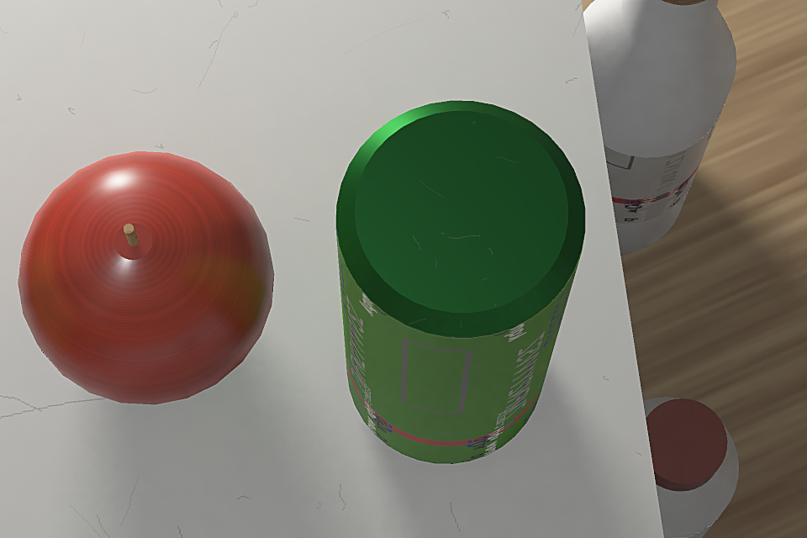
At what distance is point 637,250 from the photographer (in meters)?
0.86

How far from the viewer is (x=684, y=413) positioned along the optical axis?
71.2 cm

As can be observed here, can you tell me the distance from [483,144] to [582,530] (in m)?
0.15

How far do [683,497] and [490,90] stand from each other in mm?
202

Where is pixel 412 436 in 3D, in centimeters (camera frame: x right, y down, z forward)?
(0.2, 4.3, 52.6)

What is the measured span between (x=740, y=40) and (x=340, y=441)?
0.40m

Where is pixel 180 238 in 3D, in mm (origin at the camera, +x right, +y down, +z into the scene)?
(-55, -8, 510)

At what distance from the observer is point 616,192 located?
0.79 m

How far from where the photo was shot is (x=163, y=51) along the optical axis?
589 mm

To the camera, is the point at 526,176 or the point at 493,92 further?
the point at 493,92

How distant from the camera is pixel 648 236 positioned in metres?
0.85

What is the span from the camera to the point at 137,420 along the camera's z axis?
55.7cm

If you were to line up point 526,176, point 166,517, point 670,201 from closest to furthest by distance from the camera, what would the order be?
1. point 526,176
2. point 166,517
3. point 670,201

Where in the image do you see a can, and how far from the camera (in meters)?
(455, 275), 0.430 meters

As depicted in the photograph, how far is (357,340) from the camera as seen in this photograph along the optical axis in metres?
0.48

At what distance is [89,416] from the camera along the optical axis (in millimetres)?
557

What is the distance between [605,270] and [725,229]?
0.31 metres

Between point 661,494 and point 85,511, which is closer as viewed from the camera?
point 85,511
